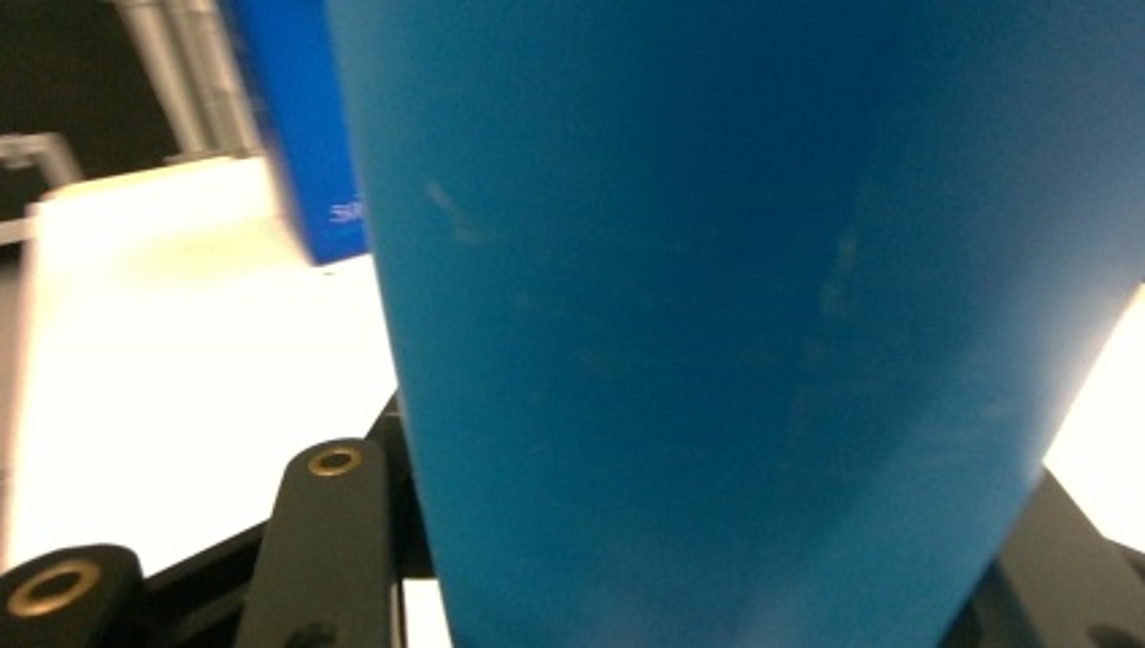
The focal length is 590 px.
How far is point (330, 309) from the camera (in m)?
0.316
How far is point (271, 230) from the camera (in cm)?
39.2
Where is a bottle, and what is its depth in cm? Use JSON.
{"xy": [730, 311], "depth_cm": 4.6}
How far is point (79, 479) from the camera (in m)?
0.223
